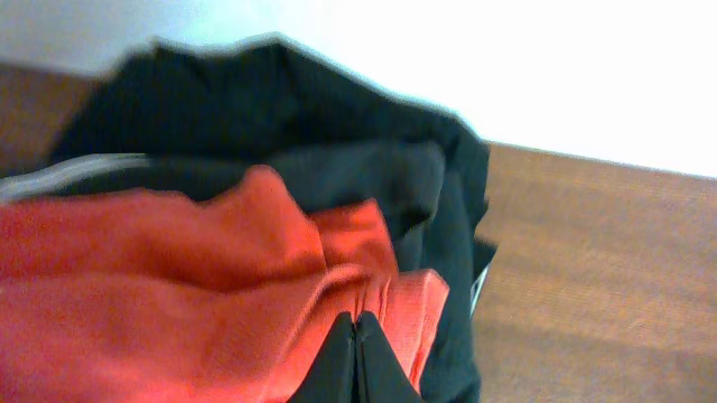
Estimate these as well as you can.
the surface at 502,112 to the surface at 695,196 dist (metres)	0.18
the surface at 608,266 range from camera (metres)	0.27
camera-to-surface at 500,65 distance (metres)	0.24
